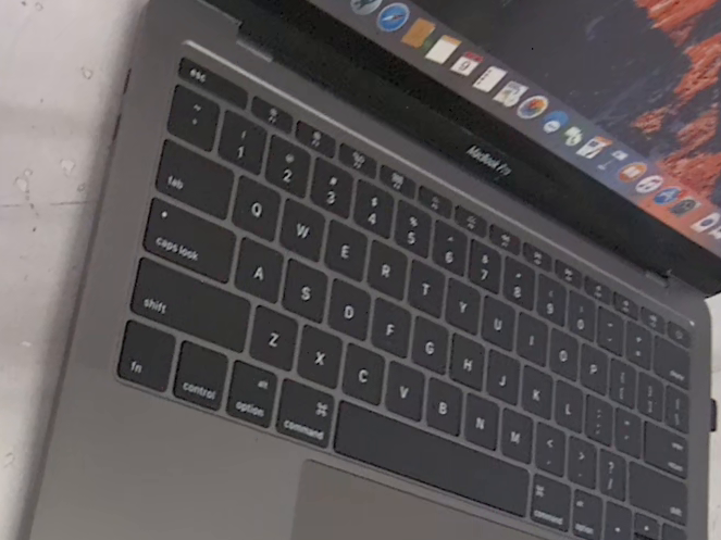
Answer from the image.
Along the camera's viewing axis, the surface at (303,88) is 27.0 cm out.
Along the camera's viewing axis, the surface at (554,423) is 33.0 cm out.
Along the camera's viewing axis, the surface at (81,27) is 22.2 cm out.
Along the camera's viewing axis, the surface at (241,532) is 21.8 cm out.
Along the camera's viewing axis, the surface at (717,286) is 41.8 cm out.
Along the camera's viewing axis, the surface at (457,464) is 28.7 cm out.
